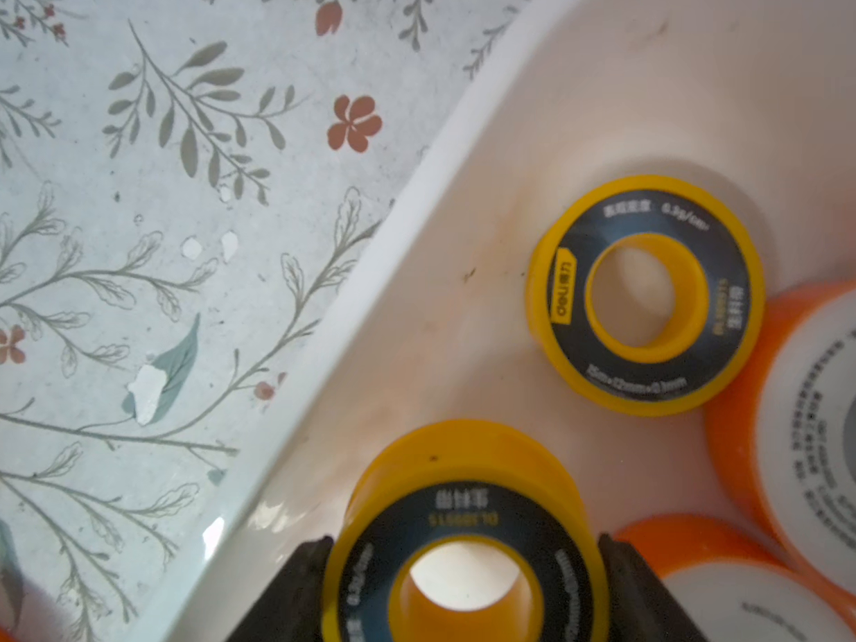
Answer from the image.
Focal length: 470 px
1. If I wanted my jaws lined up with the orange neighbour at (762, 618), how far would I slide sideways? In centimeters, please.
right by 6.6 cm
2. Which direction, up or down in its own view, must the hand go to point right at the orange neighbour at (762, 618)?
down
